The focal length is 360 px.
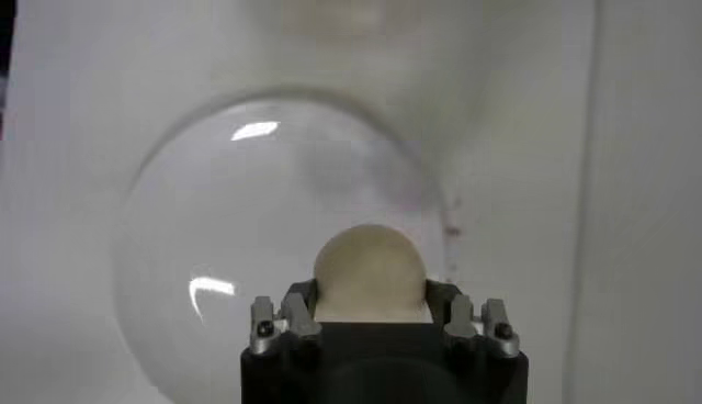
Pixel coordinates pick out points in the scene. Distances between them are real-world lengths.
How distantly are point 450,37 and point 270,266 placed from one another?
0.993 feet

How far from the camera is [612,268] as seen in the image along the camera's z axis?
1.328 ft

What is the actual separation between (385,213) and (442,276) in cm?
8.8

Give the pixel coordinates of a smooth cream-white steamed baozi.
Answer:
[370, 273]

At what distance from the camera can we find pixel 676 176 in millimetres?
406

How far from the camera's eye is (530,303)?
1.317ft

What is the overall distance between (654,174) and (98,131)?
58.0cm

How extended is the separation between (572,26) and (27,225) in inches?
23.26

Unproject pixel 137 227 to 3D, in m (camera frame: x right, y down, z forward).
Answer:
(-0.198, 0.020, 0.330)

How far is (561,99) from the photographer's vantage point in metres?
0.406

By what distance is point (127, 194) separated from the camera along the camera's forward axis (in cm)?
33.9

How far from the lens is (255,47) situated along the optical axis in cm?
35.5

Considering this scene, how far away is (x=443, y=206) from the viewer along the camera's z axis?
38.1cm

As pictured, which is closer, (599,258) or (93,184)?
(93,184)

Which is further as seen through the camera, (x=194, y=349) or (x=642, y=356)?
(x=642, y=356)

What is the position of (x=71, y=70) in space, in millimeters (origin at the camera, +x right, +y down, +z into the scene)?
(-262, -125, 333)

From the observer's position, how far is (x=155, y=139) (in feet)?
1.124
